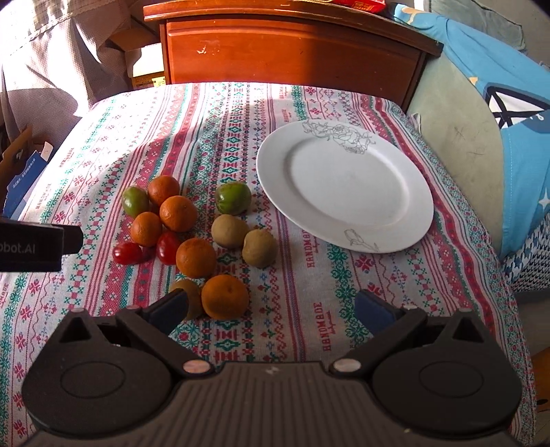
Prompt: To reach the white plate @ (337, 179), does the striped patterned cloth @ (201, 134) need to go left or right, judging by the image?
Response: Right.

Prompt: In the photo, does the white plate @ (337, 179) lie right or left of the orange @ (224, 295)?
Response: Right.

Prompt: The striped patterned cloth @ (201, 134) stays where it is. Does the orange @ (224, 295) need to move up or down in the image to get there?
Response: Up.

Prompt: quick depth q: does the orange @ (224, 295) need to go farther from the cam or closer to the cam to get to the striped patterned cloth @ (201, 134)?
Response: Farther.

Prompt: Using the kiwi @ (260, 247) as the origin, is the striped patterned cloth @ (201, 134) up or down along the image's vertical axis?
Response: Up.

